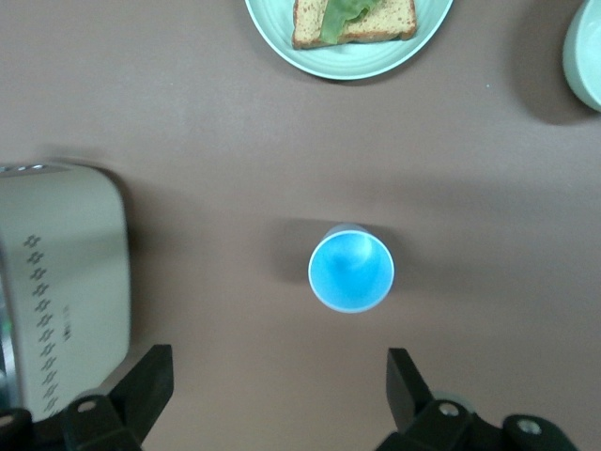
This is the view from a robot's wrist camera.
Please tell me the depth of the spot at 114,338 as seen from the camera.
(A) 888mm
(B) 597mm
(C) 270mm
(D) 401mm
(D)
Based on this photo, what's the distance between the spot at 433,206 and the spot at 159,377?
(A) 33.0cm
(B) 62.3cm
(A)
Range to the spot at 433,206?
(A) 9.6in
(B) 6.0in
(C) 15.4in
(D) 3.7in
(C)
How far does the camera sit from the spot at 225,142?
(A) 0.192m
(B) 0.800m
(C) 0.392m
(C)
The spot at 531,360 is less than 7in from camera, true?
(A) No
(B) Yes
(A)
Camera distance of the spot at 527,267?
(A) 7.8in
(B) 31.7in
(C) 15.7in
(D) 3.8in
(C)
